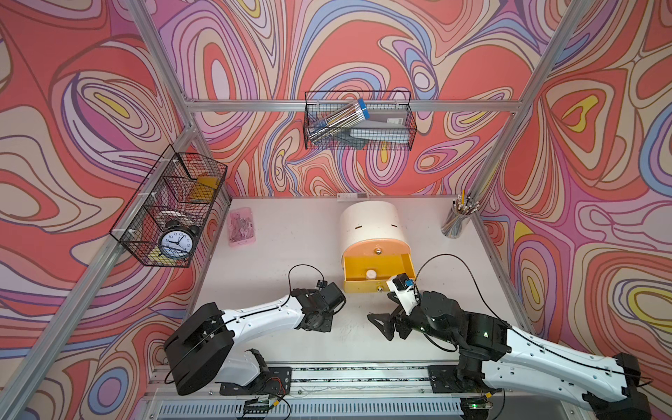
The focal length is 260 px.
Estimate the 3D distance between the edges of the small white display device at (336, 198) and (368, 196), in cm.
15.6
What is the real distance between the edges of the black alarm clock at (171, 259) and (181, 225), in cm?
9.0
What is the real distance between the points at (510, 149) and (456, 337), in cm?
83.2
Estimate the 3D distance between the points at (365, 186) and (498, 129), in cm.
57.7
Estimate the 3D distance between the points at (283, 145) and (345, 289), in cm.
63.5
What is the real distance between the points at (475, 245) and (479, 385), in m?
0.58
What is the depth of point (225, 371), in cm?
51.2
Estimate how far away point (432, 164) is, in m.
1.14
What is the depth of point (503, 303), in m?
0.91
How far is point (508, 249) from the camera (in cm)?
102.2
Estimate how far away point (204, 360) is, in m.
0.41
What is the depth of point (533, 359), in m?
0.47
